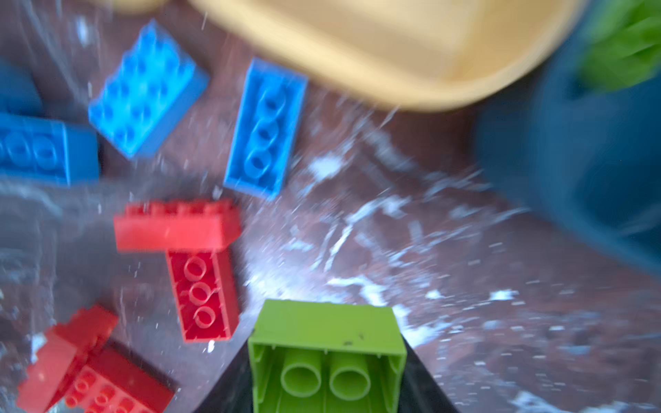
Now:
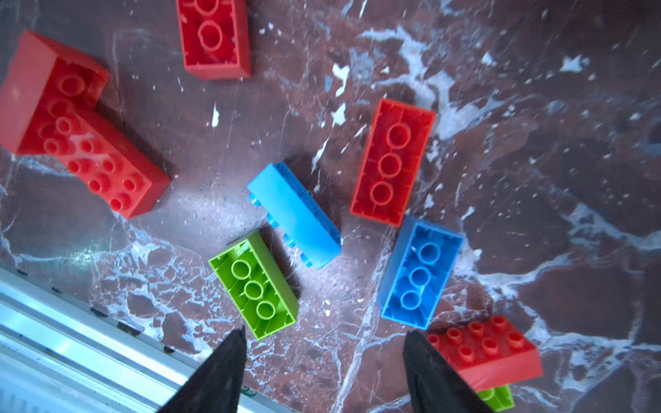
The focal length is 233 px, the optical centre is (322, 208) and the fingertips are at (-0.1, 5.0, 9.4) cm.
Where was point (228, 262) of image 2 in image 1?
out of view
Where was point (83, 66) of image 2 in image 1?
[98, 333]
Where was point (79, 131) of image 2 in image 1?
[94, 385]
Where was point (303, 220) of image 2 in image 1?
out of view
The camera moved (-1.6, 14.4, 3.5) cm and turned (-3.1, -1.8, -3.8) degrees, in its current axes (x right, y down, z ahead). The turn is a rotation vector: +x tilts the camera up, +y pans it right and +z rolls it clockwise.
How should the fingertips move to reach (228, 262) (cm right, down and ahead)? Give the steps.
Same point in image 1: out of view, so can't triangulate
Estimated depth: about 16.3 cm
Right of the camera: about -6.6 cm
Down from the camera: about 3.5 cm
From the fingertips = (right, down, depth) - fingertips = (-6.6, 3.5, 16.3) - (-0.1, 5.0, 9.4) = (-6.5, -1.5, 6.9) cm
Between the fingers? no
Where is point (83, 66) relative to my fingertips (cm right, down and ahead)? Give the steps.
Same point in image 1: (98, 333)
Lens distortion: small
Without the rotation = (98, 333) rotated by (3.1, 1.8, 3.8) degrees = (110, 300)
Shift in y = 300 - 66 = 234 px
Pixels from centre = 300 - 208 = 92 px
Depth = (focal length * move down - pixels from centre * move ahead) / shift = (233 * 14.4 - 92 * 3.5) / 234 = (3355.2 - 322) / 234 = 3033.2 / 234 = 13.0 cm
Right of the camera: about -13.3 cm
Down from the camera: about -7.4 cm
From the fingertips = (right, down, depth) - fingertips = (-13.3, -7.4, 13.0) - (-0.1, 5.0, 9.4) = (-13.2, -12.4, 3.6) cm
Between the fingers? no
